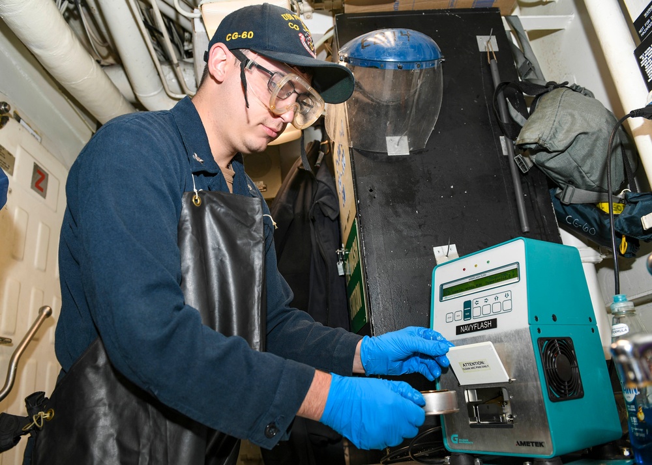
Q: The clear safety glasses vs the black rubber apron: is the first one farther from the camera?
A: Yes.
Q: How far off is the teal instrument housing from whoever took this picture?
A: 3.6 ft.
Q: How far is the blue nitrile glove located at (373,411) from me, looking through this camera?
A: 3.3 ft.
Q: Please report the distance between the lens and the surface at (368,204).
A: 5.2 ft.
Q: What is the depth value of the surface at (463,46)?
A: 5.7 ft.
